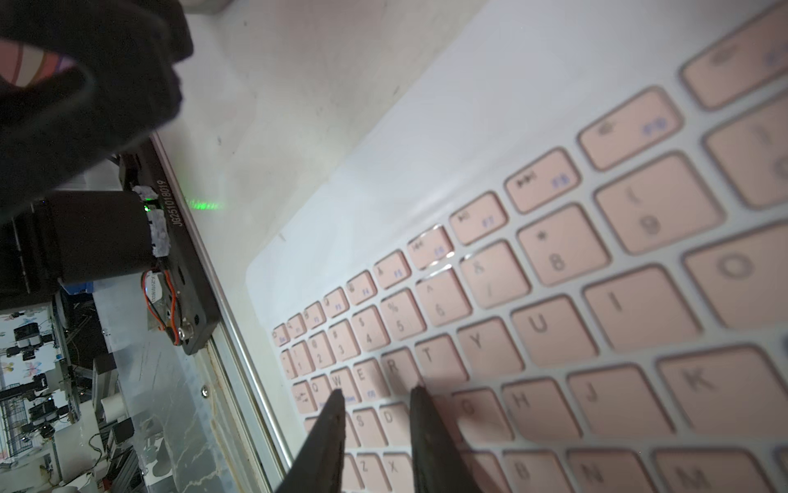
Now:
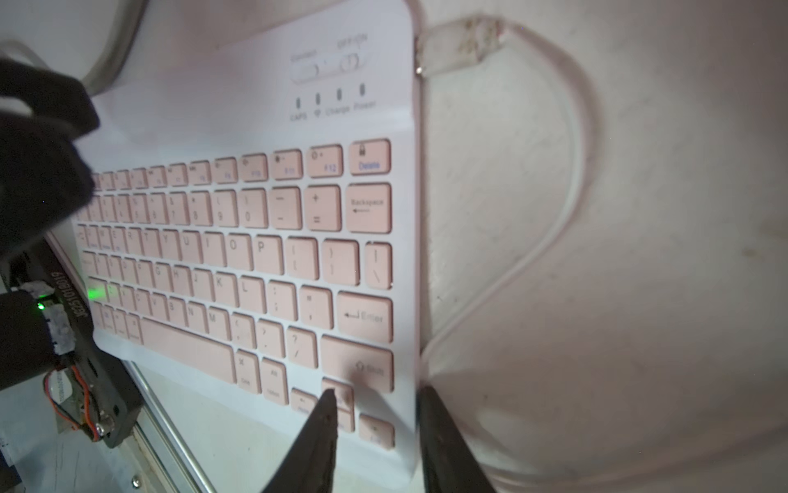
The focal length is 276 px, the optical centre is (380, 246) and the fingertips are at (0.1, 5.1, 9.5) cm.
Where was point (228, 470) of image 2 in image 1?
[294, 403]
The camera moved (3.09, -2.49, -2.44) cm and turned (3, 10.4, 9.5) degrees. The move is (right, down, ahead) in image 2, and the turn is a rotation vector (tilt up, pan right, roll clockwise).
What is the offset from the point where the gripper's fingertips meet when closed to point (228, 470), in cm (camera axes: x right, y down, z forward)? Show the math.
Match in image 1: (294, 403)
Lens distortion: small
Without the rotation = (294, 403) rotated by (-3, -10.4, -9.5) degrees = (264, 453)
Parallax in x = 264 - 228 = 36 px
Pixels from centre = 264 - 380 = -116 px
Depth = (focal length * move right - pixels from centre * move ahead) / parallax = (276 * 3.09 - (-116) * (-2.44)) / 36 = (852.84 - 283.04) / 36 = 569.8 / 36 = 15.8 cm
Right of the camera ≈ -8.7 cm
Down from the camera ≈ 12.0 cm
Offset = (right, down, depth) - fingertips = (-8.7, 12.0, 15.8) - (0.1, 5.1, 9.5) = (-8.8, 6.9, 6.3) cm
Between the fingers? no
